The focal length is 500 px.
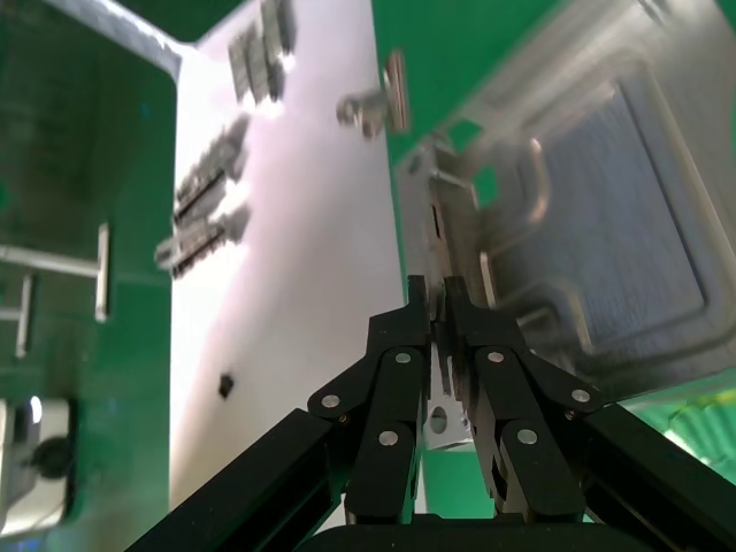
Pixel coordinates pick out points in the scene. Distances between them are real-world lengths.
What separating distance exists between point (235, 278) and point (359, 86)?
0.294m

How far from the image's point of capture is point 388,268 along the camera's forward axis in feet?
1.691

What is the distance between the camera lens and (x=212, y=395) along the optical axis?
25.92 inches

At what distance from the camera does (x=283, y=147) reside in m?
0.672

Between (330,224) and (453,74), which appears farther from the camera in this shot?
(330,224)

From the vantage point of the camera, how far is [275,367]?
0.594m

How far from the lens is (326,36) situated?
2.181ft

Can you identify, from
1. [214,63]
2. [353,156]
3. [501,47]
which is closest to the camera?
[501,47]

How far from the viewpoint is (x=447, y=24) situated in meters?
0.407

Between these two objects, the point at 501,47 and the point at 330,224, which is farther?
the point at 330,224

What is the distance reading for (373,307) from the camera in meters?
0.516

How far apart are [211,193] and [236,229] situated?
81mm

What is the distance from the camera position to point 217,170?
0.727m

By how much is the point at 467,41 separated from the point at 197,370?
533mm

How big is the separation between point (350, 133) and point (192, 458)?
45.8 cm

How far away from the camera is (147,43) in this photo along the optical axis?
0.861m

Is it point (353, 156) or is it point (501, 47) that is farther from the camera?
point (353, 156)

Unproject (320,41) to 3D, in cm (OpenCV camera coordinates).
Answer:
(-6.2, -31.0, 66.9)

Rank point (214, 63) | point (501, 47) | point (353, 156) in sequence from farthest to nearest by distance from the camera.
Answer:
point (214, 63) > point (353, 156) > point (501, 47)

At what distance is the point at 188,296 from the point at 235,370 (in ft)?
0.542

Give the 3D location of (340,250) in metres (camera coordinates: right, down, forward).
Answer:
(-0.029, -0.029, 0.565)

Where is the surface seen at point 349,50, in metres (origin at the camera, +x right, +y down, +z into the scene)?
(-0.022, -0.283, 0.631)

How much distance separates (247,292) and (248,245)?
6.5 cm
